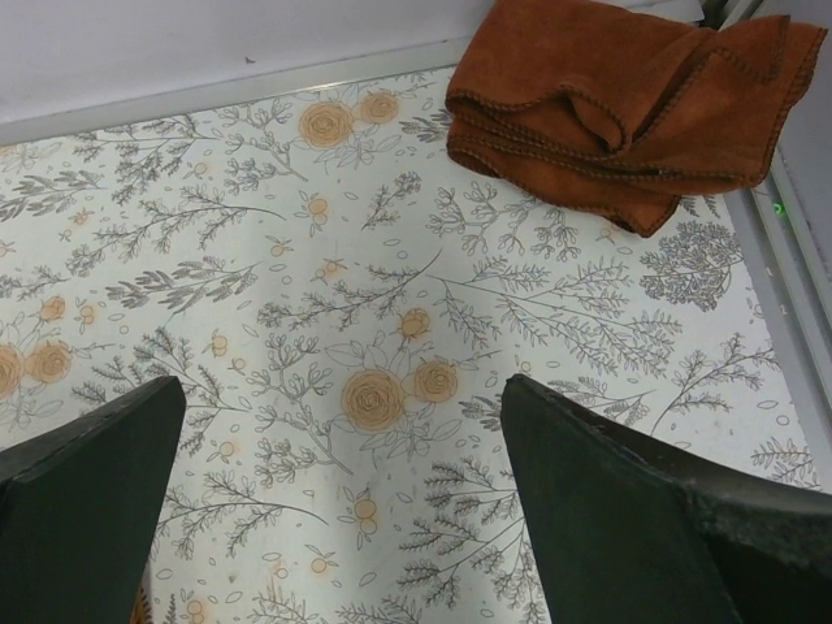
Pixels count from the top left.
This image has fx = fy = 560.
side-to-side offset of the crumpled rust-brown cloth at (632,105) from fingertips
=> 17 cm right
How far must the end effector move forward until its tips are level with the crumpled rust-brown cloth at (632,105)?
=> 23 cm
